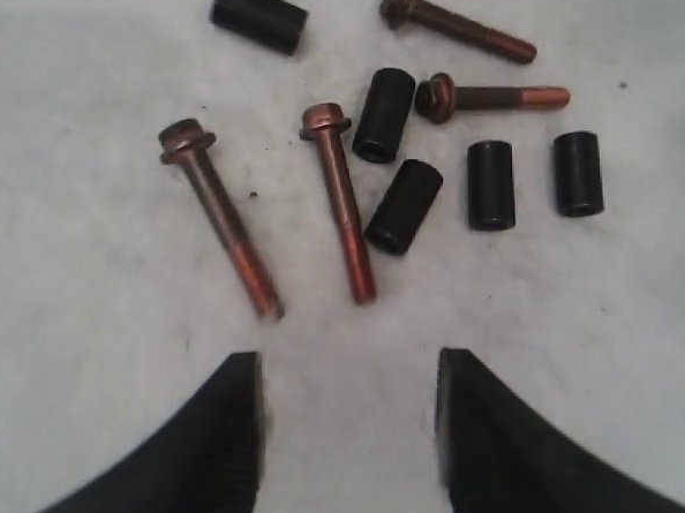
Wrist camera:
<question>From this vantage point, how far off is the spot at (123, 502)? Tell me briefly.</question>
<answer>About 6.9 cm.</answer>
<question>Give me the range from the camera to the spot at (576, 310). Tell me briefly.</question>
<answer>Around 24.0 cm.</answer>
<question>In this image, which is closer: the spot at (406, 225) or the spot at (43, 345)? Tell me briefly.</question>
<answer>Closer: the spot at (43, 345)</answer>
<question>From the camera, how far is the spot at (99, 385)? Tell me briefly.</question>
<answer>Approximately 18.1 cm.</answer>
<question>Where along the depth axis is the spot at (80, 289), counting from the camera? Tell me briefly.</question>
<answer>Somewhere near 18.3 cm.</answer>
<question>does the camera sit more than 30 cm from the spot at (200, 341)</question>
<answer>no</answer>
